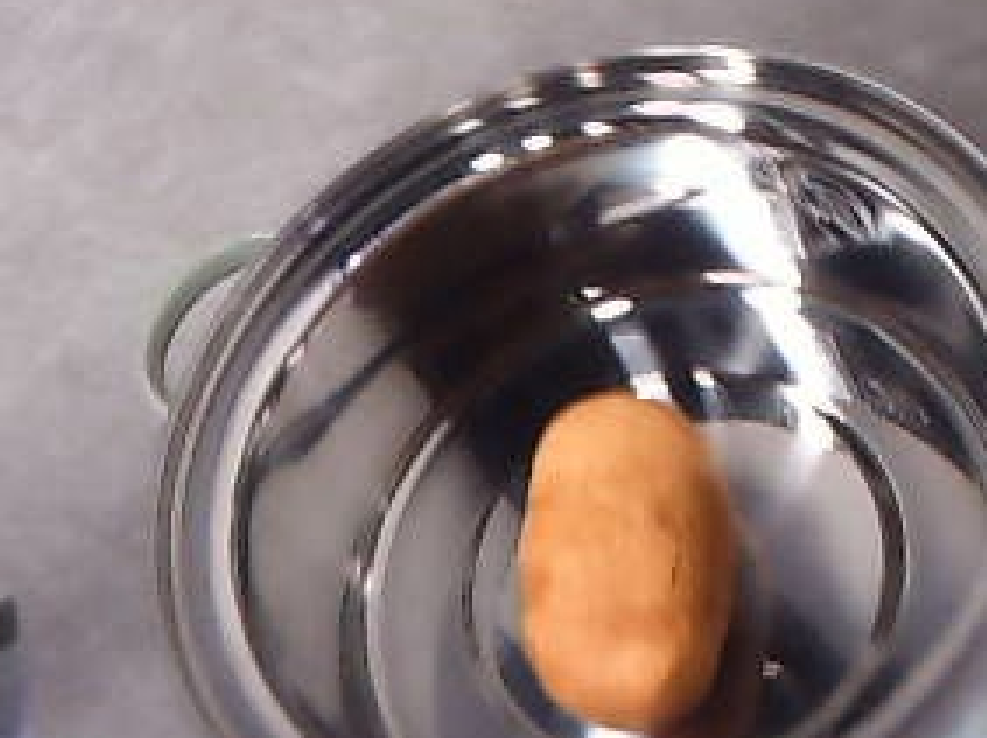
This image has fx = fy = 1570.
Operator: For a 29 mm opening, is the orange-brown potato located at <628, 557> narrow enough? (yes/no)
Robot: No
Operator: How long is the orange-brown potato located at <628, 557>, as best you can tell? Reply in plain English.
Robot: The true length of the orange-brown potato located at <628, 557>, not its pixel size, is 90 mm.
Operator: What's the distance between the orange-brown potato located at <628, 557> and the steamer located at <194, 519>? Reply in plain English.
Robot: The vector from the orange-brown potato located at <628, 557> to the steamer located at <194, 519> has a length of 114 mm.
